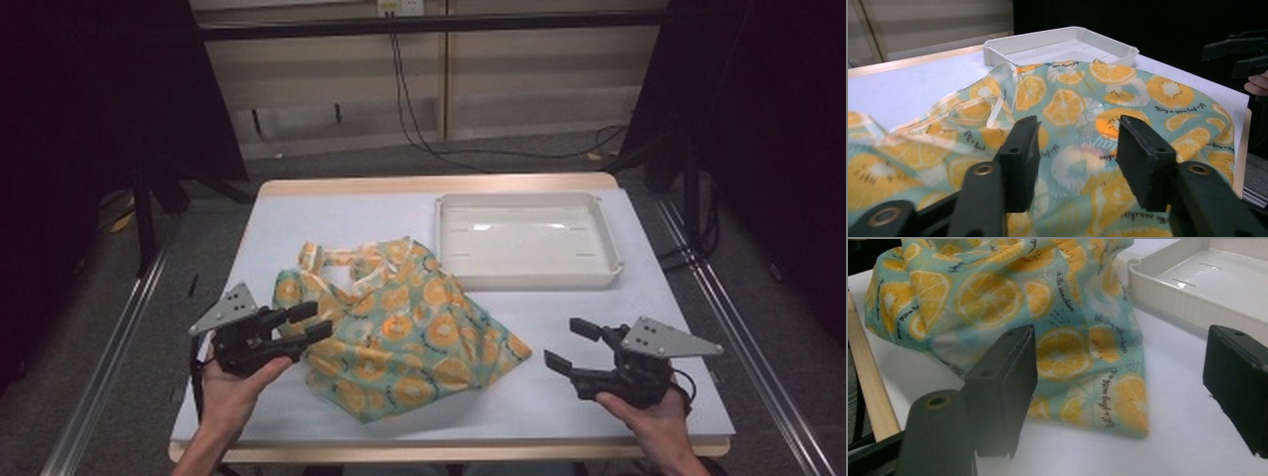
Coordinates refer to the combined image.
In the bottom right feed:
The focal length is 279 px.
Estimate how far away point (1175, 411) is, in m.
0.21
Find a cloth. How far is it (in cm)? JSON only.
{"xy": [991, 293], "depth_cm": 20.2}
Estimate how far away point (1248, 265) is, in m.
0.38
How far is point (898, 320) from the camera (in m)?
0.20
